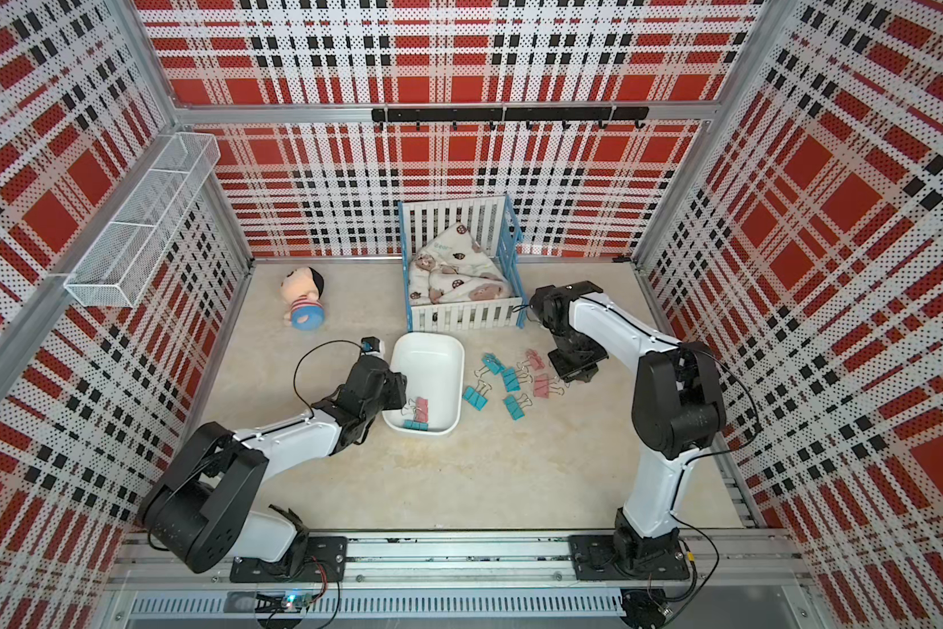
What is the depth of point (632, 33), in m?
0.812
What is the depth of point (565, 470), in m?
0.855
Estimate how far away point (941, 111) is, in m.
0.545
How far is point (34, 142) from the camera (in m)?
0.609
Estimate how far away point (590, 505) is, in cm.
81.4
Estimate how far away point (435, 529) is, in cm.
78.5
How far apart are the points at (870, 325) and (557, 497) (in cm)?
57.6
